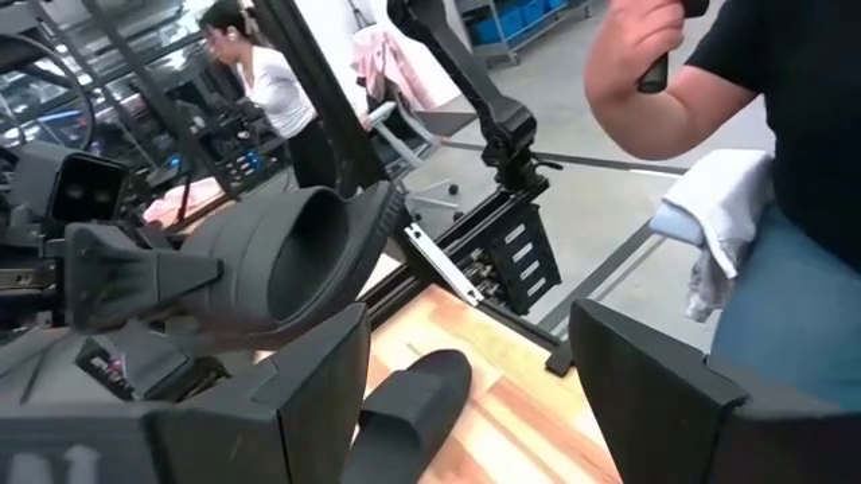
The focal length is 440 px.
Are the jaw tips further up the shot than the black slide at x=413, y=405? Yes.
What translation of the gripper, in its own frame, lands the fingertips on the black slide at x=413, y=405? Go 32 millimeters to the left, 252 millimeters down and 269 millimeters forward.
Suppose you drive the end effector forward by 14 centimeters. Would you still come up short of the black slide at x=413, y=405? yes
